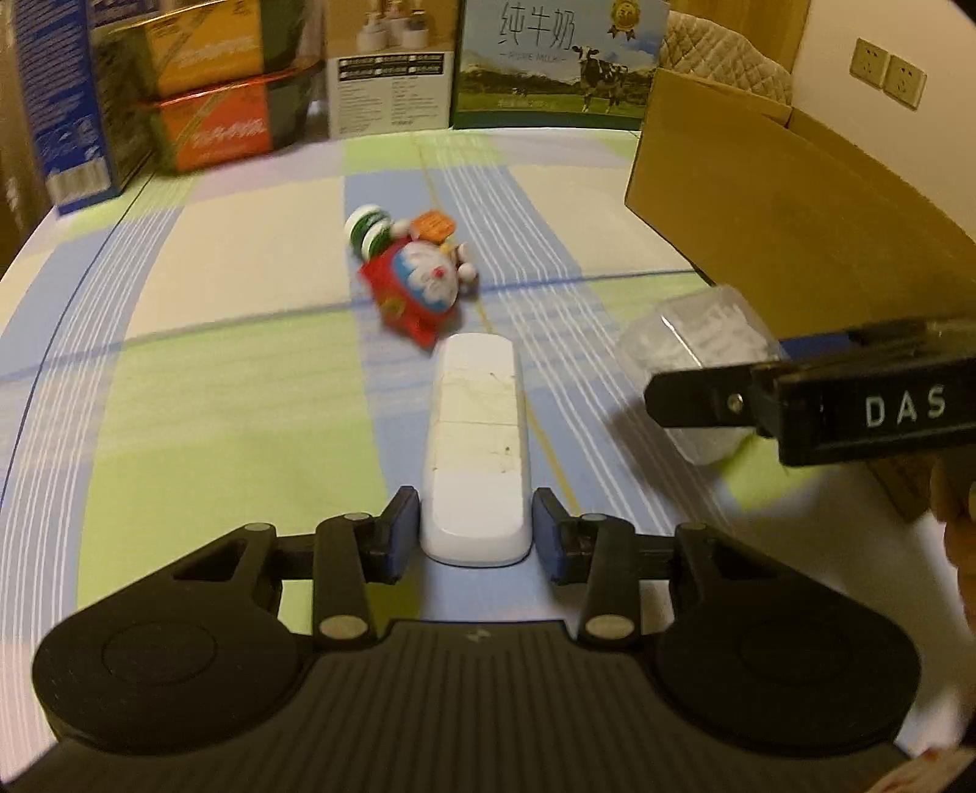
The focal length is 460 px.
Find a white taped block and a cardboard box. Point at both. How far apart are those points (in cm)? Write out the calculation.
White taped block: pixel (476, 469), depth ≈ 15.8 cm
Cardboard box: pixel (384, 86), depth ≈ 37.0 cm
Difference in the image plane ≈ 33.4 cm
Depth difference = 37.0 - 15.8 = 21.2 cm
Straight-line distance = sqrt(difference in the image plane^2 + depth difference^2) = sqrt(33.4^2 + 21.2^2) = 39.6 cm
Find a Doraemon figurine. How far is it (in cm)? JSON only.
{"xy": [415, 274], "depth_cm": 20.5}
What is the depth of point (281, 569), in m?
0.090
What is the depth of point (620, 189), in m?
0.369
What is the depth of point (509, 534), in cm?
14.4
